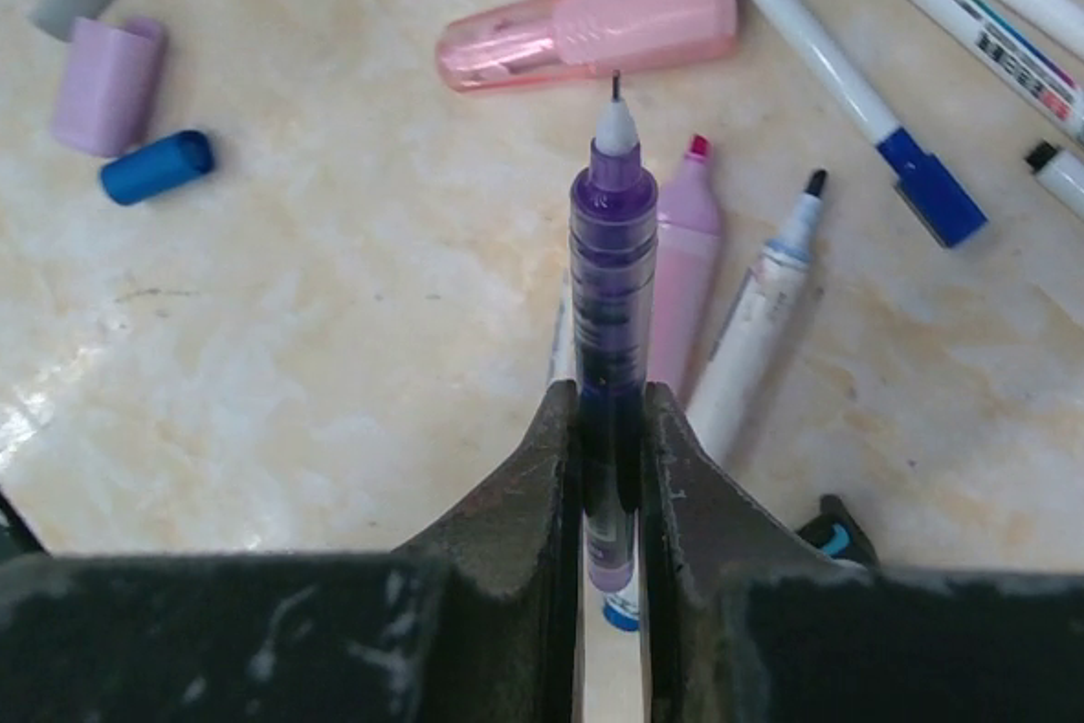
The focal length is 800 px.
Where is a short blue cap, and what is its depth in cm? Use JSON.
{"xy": [173, 162], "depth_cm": 23.9}
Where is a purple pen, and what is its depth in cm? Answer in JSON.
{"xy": [615, 186], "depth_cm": 8.9}
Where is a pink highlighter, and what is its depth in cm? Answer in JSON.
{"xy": [637, 21], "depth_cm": 21.1}
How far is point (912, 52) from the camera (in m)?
0.21
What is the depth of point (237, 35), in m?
0.25
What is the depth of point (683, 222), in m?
0.21
